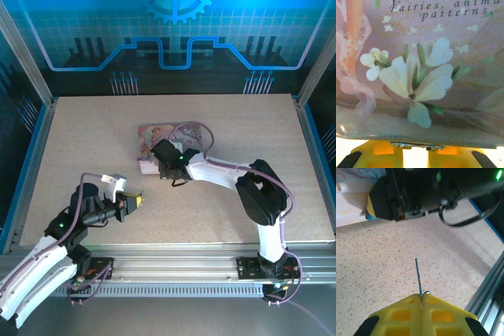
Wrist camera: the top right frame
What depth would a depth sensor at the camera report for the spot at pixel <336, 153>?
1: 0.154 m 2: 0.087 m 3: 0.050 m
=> 1
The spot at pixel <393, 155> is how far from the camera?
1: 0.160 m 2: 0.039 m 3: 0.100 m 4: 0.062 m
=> 4
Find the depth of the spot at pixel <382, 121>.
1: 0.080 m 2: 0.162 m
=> 1
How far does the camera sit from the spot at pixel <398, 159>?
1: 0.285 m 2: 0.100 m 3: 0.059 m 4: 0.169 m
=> 3
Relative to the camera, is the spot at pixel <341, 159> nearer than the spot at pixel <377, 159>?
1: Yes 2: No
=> 2
